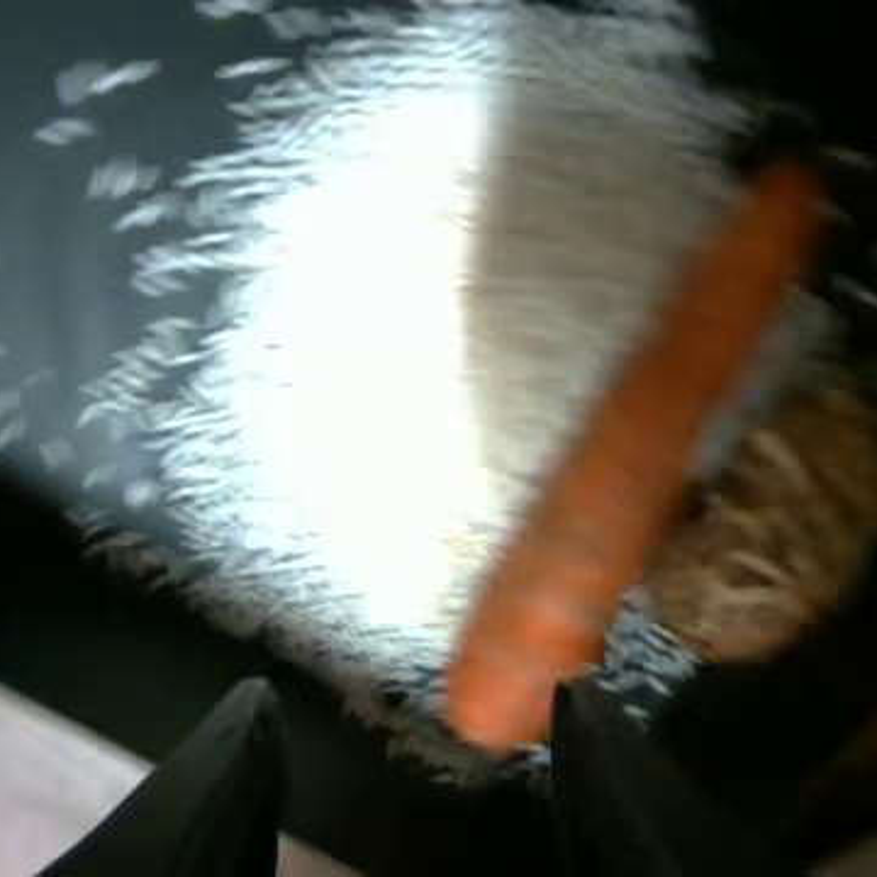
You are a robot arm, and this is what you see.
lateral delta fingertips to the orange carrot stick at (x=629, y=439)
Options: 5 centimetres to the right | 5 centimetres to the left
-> 5 centimetres to the right
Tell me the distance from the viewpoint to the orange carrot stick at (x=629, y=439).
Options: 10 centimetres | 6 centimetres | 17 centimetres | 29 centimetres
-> 17 centimetres
